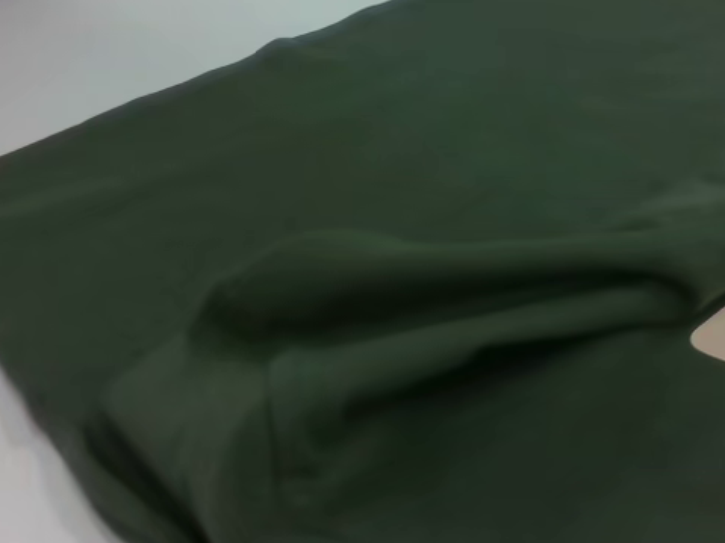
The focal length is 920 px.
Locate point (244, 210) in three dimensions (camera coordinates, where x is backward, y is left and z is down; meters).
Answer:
(-0.407, 0.052, -0.027)

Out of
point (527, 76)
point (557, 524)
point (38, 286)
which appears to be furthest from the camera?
point (527, 76)

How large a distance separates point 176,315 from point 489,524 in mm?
153

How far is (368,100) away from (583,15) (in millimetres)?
142

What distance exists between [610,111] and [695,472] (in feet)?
0.717

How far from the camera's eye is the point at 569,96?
17.64 inches

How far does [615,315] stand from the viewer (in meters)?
0.306

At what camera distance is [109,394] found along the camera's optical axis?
31.4 cm

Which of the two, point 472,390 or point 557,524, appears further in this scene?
point 472,390

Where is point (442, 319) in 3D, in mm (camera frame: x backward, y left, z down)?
(-314, -27, 16)

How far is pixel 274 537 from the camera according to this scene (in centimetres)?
25.8

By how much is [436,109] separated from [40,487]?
0.867ft

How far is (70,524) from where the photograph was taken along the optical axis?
0.898 feet

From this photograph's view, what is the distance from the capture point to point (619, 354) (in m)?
0.294

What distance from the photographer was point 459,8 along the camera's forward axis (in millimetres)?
569

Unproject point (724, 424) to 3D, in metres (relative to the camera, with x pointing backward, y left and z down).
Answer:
(-0.265, -0.101, 0.043)

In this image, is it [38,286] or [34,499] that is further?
[38,286]

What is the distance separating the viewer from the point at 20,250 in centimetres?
40.9

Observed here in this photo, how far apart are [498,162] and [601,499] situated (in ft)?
0.625

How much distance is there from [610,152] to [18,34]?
0.471 meters

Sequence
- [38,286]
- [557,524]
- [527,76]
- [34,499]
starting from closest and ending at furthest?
[557,524], [34,499], [38,286], [527,76]

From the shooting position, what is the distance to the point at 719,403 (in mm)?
272

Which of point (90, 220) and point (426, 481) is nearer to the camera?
point (426, 481)
